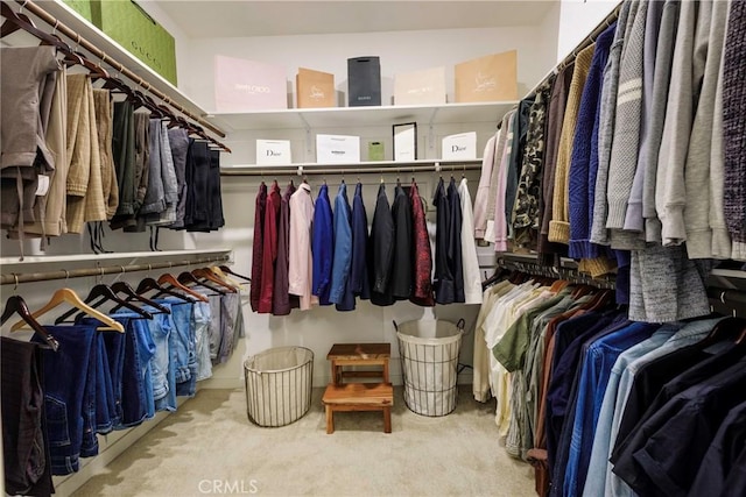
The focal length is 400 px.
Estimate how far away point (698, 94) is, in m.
0.981
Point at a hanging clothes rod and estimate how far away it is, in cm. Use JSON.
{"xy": [349, 169], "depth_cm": 233.8}
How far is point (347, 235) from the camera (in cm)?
212.4
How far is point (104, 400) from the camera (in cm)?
143.5
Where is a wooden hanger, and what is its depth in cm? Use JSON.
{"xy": [75, 303], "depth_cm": 142.8}
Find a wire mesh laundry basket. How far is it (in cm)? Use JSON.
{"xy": [430, 364], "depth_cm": 215.0}
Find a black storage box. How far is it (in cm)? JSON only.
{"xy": [364, 82], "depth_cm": 228.2}
